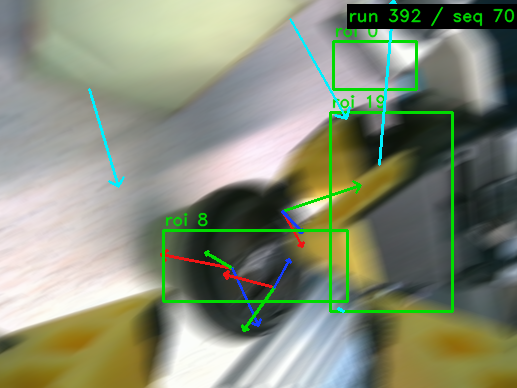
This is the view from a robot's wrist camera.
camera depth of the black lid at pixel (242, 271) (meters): 0.165
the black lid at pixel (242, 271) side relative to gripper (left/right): left
